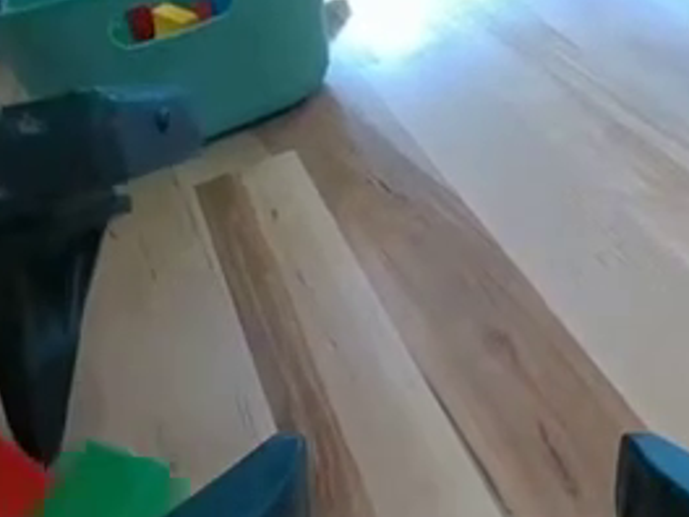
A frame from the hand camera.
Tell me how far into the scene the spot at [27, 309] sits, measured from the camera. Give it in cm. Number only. 23
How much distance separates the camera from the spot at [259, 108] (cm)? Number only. 38
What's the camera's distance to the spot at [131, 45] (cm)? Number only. 35
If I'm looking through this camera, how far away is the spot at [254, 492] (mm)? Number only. 86
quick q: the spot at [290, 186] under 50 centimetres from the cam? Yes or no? yes
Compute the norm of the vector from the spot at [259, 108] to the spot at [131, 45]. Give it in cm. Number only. 6
